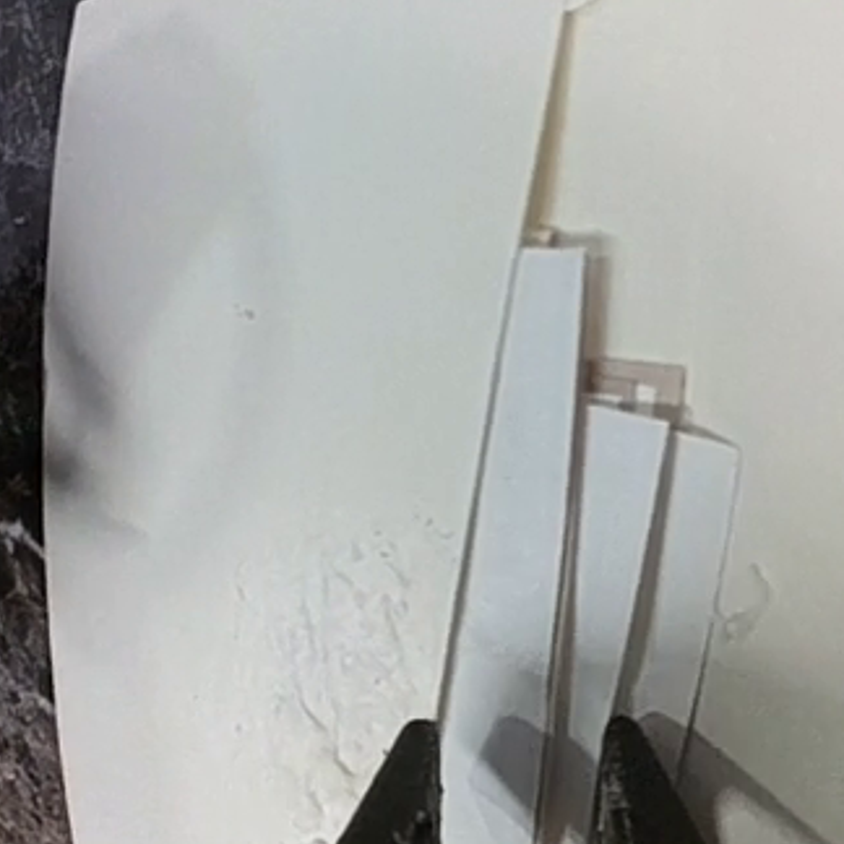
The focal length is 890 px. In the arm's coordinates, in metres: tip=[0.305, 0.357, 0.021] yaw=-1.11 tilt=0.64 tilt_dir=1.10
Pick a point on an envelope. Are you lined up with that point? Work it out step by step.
Envelope: pixel (316, 141)
Going straight down, the gripper lands at: (534, 739)
Offset right in the picture ≈ -0.032 m
Offset up in the picture ≈ 0.074 m
Picture right, in the arm's axes = (cos(yaw), sin(yaw)) = (cos(-1.11), sin(-1.11)) = (0.445, -0.896)
Picture up, in the arm's axes = (-sin(yaw), cos(yaw)) = (0.896, 0.445)
Move = offset right · picture right + offset up · picture up = -0.032 · (0.445, -0.896) + 0.074 · (0.896, 0.445) = (0.052, 0.062) m
Target = tip + move = (0.305, 0.357) + (0.052, 0.062) = (0.357, 0.419) m
Distance to move = √(0.052² + 0.062²) = 0.081 m
Lined up (within 0.02 m)? 0.081 ≥ 0.02, so no
